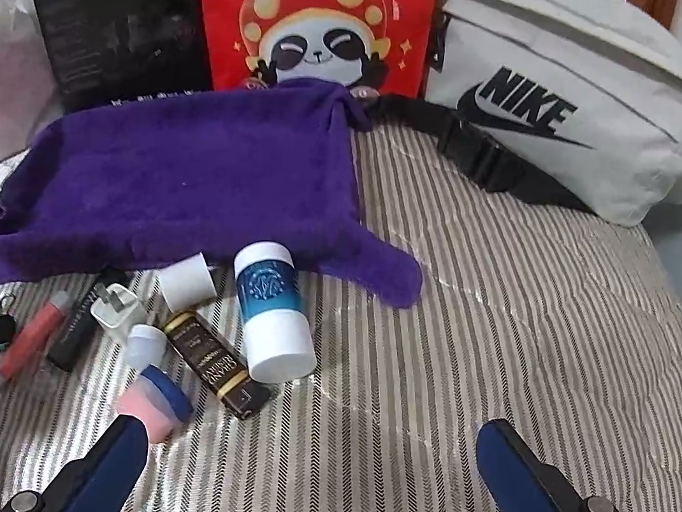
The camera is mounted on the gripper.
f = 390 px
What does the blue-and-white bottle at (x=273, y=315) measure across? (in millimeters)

34 millimeters

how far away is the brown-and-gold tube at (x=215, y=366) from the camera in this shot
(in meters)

0.210 meters

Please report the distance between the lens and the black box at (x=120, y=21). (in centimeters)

30.5 centimeters

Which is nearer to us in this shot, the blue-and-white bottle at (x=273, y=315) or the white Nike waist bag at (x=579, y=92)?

The blue-and-white bottle

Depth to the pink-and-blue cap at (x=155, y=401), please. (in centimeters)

18.7 centimeters

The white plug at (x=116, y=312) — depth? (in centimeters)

20.9 centimeters

